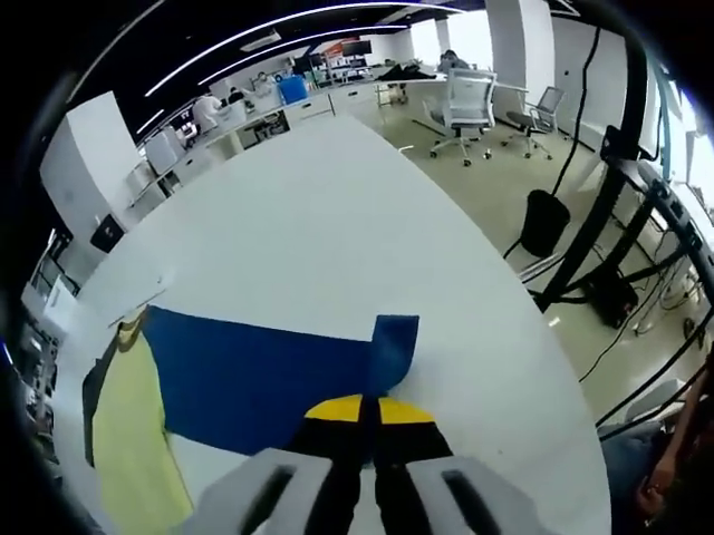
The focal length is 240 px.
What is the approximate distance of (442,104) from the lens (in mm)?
1366

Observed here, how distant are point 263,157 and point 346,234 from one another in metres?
0.470

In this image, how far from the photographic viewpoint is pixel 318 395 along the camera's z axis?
0.535 ft

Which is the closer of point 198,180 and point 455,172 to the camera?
point 198,180

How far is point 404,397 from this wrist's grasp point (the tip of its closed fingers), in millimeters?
36

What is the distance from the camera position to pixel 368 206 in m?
0.286

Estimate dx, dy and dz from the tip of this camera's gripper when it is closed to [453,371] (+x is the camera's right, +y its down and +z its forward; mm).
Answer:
(52, 6, 28)

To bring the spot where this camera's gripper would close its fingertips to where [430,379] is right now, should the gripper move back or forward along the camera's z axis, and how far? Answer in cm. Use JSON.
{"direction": "forward", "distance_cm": 2.8}

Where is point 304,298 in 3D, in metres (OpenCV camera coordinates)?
(-0.060, 0.010, 0.219)

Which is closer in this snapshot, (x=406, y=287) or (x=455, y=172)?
(x=406, y=287)

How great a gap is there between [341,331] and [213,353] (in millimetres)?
139

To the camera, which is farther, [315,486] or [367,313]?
[367,313]

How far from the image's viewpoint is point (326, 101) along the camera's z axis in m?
1.475

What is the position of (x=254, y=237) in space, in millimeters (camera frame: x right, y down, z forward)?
(-156, -69, 296)

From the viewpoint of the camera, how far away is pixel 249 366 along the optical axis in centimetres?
18.4

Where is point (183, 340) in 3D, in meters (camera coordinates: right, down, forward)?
(-0.217, 0.063, 0.210)

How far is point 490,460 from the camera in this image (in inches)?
4.35

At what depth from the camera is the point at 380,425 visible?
82 mm

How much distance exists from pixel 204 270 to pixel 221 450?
246 millimetres

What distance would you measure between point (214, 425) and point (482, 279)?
28.0 centimetres

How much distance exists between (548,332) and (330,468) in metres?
0.192

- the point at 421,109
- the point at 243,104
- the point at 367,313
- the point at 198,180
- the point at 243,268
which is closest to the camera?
the point at 367,313

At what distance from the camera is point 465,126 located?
4.773ft

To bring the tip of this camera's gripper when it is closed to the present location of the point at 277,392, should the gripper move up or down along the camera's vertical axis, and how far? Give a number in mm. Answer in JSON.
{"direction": "down", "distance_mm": 31}

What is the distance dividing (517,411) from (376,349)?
0.116 m

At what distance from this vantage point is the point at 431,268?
0.213m

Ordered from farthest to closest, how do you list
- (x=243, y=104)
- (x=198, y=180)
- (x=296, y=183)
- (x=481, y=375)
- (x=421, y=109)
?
1. (x=421, y=109)
2. (x=243, y=104)
3. (x=198, y=180)
4. (x=296, y=183)
5. (x=481, y=375)
